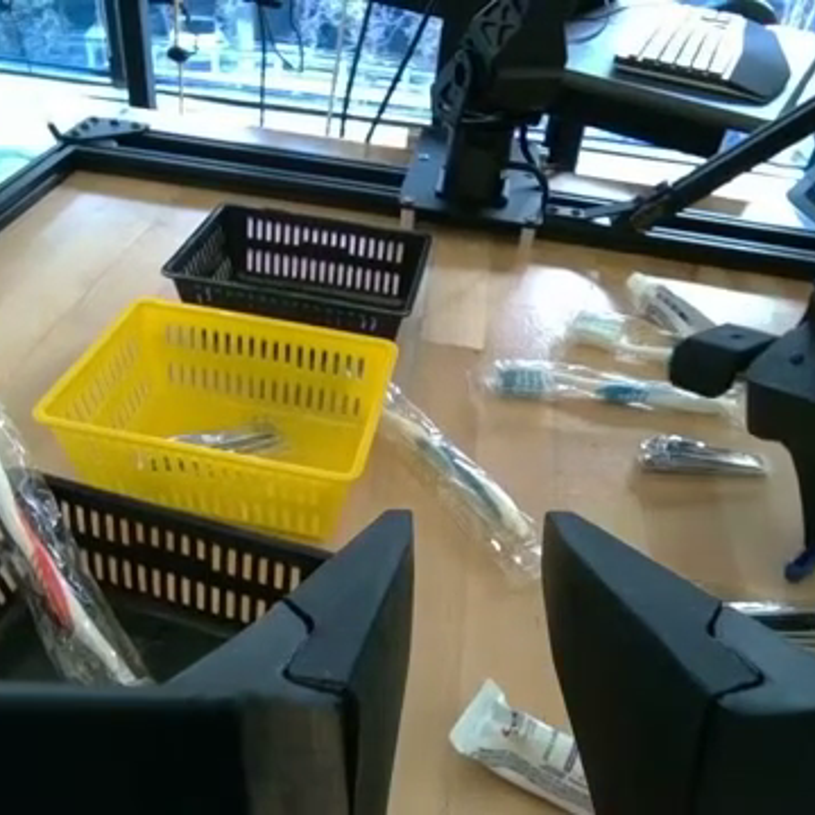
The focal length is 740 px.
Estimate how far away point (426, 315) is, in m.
0.538
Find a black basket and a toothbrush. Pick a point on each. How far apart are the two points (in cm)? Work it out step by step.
Black basket: at (327, 272), depth ≈ 53.3 cm
Toothbrush: at (71, 614), depth ≈ 26.7 cm
Offset across the image ≈ 18.8 cm
Depth offset = 53.3 − 26.7 = 26.6 cm
Total distance = √(offset across the image² + depth offset²) = √(18.8² + 26.6²) = 32.6 cm
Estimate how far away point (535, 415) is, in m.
0.460
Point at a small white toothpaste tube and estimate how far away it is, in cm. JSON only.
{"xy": [503, 736], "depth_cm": 27.5}
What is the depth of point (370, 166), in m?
0.700
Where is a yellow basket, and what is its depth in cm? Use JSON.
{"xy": [191, 370], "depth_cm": 42.5}
